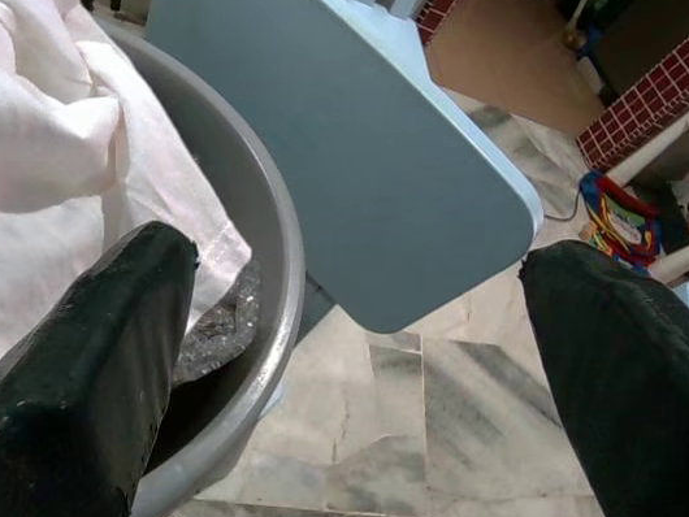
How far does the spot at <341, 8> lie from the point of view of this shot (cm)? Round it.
37cm
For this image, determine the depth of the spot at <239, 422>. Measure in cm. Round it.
23cm
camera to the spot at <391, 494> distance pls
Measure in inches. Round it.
37in
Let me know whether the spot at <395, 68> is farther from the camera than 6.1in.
yes
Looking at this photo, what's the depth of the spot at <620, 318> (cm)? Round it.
7cm
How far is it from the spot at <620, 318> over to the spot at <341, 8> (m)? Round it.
0.35m
